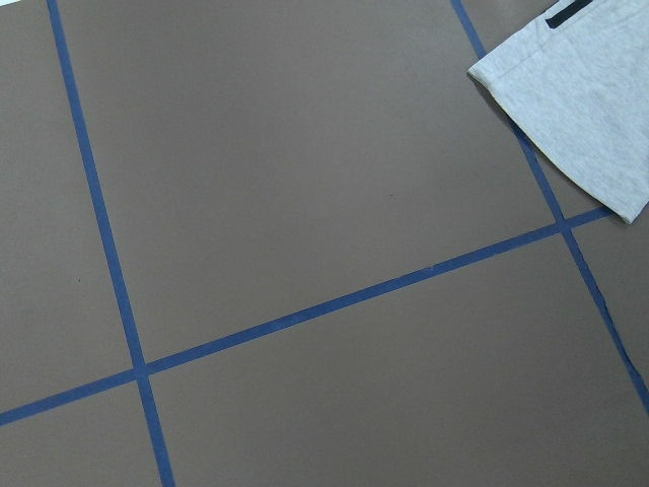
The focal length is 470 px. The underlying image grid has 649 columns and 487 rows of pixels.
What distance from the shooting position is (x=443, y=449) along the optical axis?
0.398 meters

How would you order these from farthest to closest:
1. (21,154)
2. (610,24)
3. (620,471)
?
(610,24), (21,154), (620,471)

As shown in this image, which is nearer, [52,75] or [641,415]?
[641,415]

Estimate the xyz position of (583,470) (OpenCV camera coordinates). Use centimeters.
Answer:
(21.9, 19.0, 39.7)

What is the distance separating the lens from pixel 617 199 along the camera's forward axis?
0.451 metres

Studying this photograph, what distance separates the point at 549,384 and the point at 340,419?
186 mm

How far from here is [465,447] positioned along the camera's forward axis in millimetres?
399

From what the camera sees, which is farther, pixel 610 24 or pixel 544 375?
pixel 610 24

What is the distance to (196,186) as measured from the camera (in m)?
0.443

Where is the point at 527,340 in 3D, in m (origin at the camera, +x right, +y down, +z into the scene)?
(0.181, 0.084, 0.421)

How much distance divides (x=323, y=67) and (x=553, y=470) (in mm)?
425

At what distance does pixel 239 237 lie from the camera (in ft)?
1.423

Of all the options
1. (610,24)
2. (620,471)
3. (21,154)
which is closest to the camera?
(620,471)

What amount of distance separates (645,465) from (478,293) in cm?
19.9

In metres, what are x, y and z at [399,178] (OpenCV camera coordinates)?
(0.071, -0.065, 0.452)

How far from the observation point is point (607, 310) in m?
0.430

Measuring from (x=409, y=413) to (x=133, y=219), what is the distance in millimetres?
301

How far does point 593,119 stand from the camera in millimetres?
472

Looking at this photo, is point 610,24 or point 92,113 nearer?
point 92,113

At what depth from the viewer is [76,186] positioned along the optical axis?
439 mm

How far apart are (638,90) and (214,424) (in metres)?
0.524

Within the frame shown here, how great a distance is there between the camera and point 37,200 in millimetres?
435

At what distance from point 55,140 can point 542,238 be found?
471 mm
